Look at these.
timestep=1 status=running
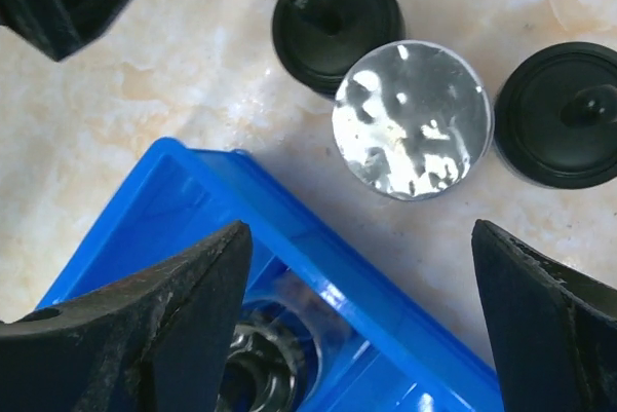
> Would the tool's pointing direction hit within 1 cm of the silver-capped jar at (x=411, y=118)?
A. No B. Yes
A.
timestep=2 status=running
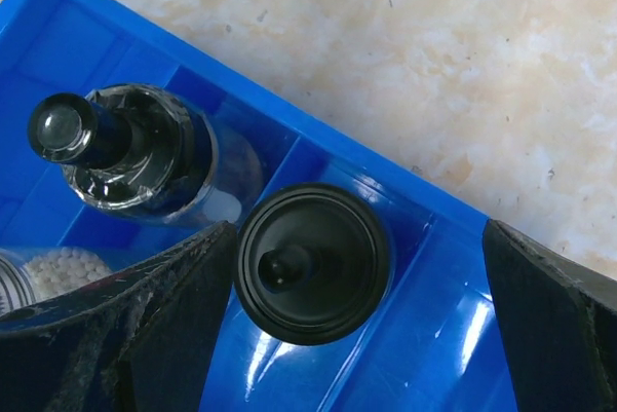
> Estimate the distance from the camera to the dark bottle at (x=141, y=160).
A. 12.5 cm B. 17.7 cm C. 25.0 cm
B.
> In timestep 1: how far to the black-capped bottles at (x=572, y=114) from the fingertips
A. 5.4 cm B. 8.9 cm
B.
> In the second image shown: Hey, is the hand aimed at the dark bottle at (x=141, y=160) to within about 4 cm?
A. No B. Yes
A.
